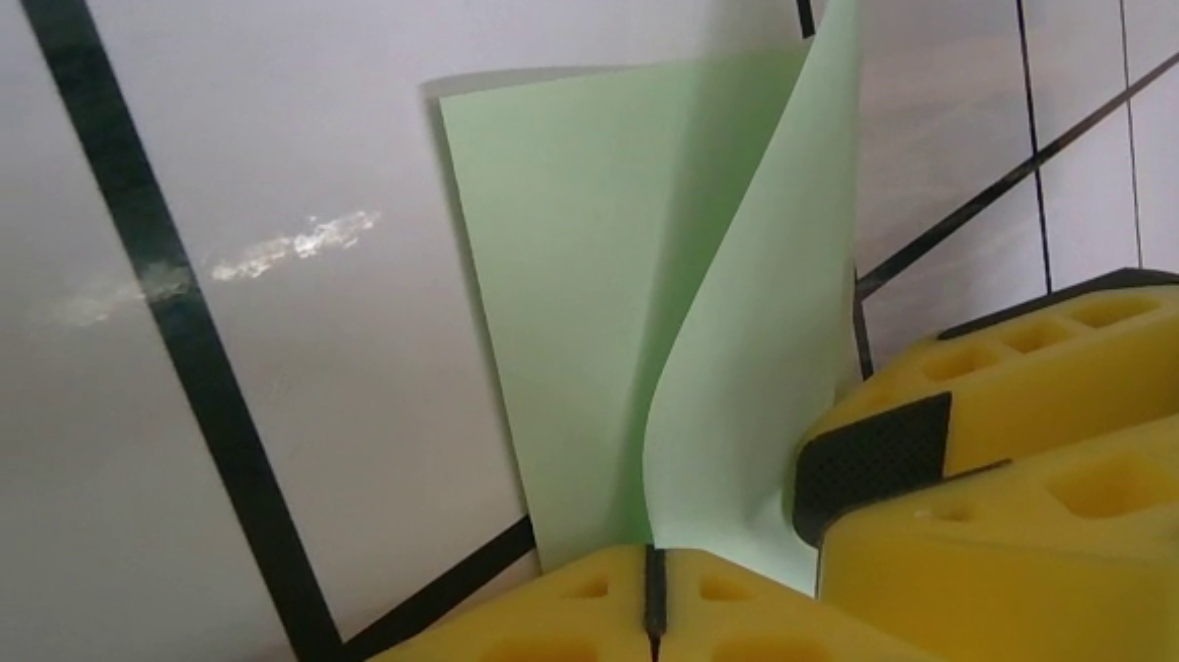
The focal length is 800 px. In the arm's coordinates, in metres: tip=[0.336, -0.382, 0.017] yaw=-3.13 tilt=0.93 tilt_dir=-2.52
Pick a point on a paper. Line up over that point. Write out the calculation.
Paper: pixel (659, 213)
Spot straight below the gripper: (614, 576)
Error right in the image: about 0.008 m
Error up in the image: about 0.046 m
Image right, in the arm's axes = (cos(yaw), sin(yaw)) = (cos(-3.13), sin(-3.13)) = (-1.000, -0.012)
Image up, in the arm's axes = (-sin(yaw), cos(yaw)) = (0.012, -1.000)
Move = error right * image right + error up * image up = 0.008 * (-1.000, -0.012) + 0.046 * (0.012, -1.000) = (-0.007, -0.046) m
Goal = tip + move = (0.336, -0.382) + (-0.007, -0.046) = (0.329, -0.428) m
Length of the move = sqrt((-0.007)^2 + (-0.046)^2) = 0.047 m
Lined up already (within 0.02 m)? 0.047 >= 0.02, so no
